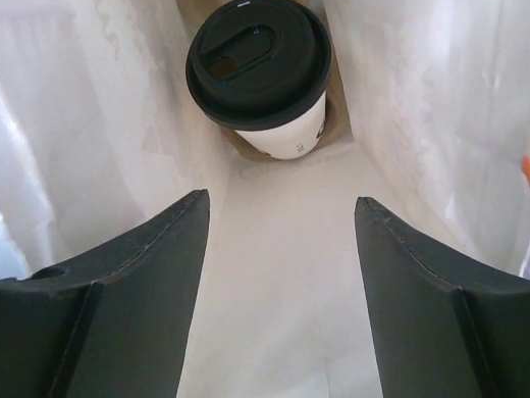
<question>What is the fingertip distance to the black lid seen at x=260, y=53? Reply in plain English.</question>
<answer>Estimated at 10.4 cm.</answer>
